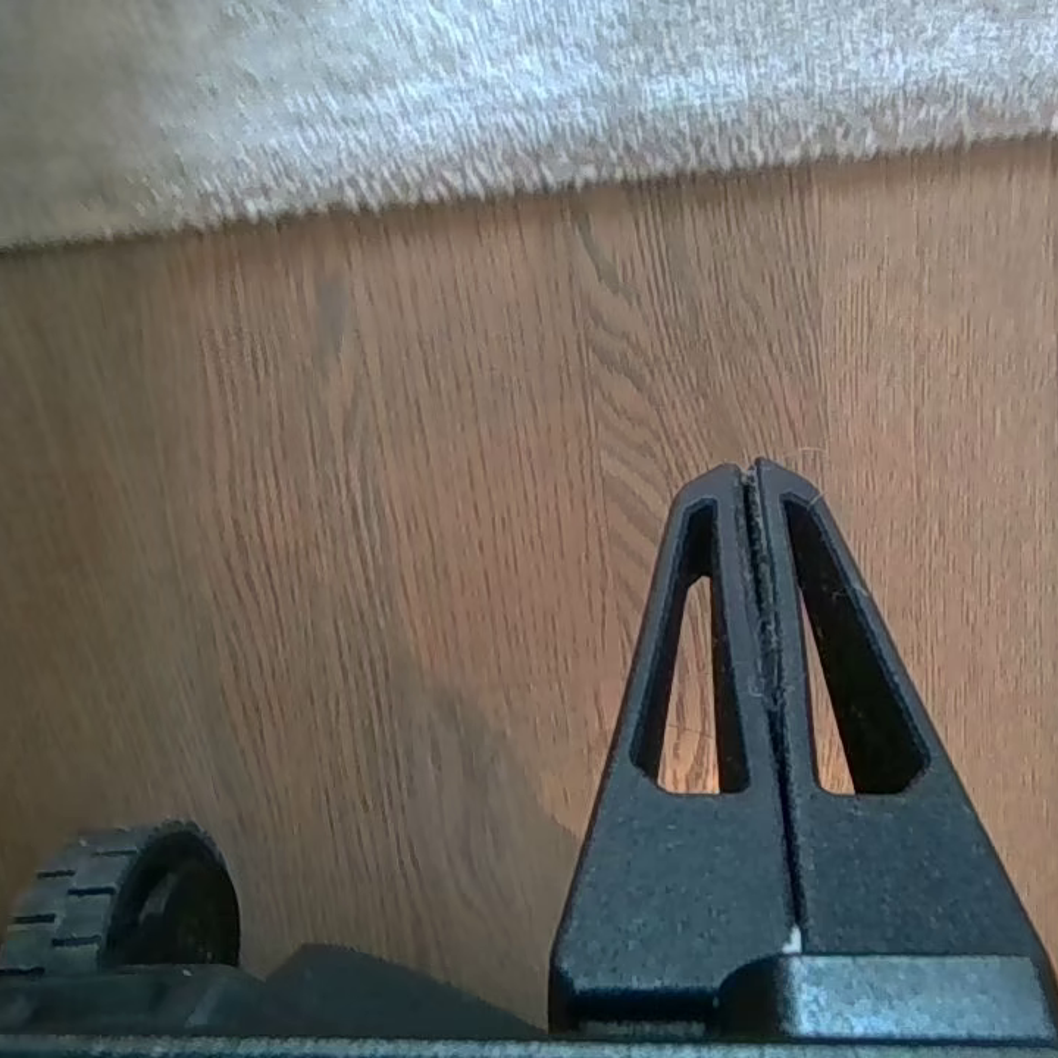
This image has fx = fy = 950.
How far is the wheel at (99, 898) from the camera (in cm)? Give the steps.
Physical size ≈ 11.1 cm
Edges: (16, 903), (233, 891)
Size in the image = √((233 - 16)² + (903 - 891)²) = 217 px
Depth = focal length · physical size / size in the image = 950 · 11.1 / 217 = 48.6 cm
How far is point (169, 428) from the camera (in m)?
0.532
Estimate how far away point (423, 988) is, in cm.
53.8
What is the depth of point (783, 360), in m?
0.514
